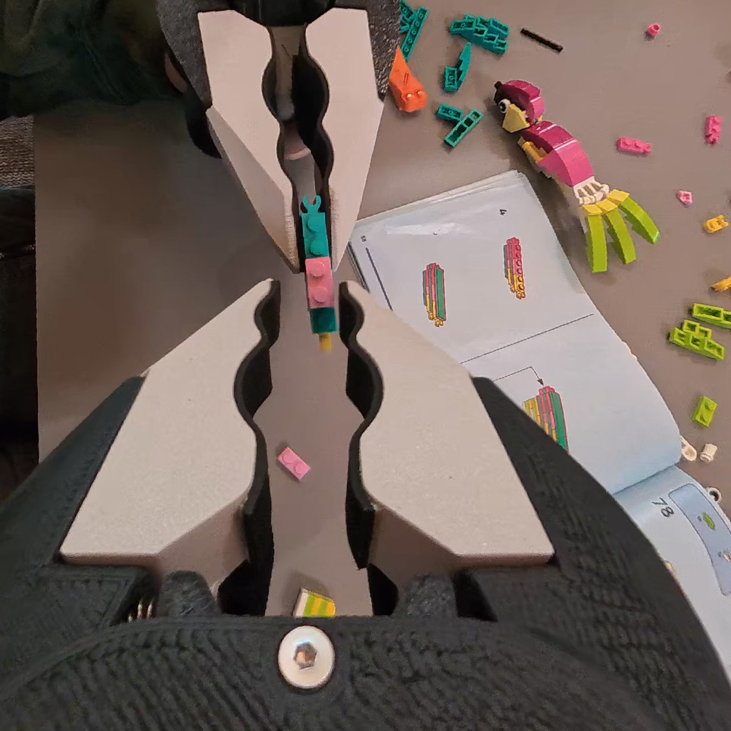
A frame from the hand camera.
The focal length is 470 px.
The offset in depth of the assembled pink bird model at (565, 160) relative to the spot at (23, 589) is 235 mm.
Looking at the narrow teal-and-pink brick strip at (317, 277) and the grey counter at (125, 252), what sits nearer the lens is the narrow teal-and-pink brick strip.
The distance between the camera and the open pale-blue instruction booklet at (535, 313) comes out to 293 mm.
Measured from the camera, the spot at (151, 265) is 250 mm away.
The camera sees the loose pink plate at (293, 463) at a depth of 246 mm.
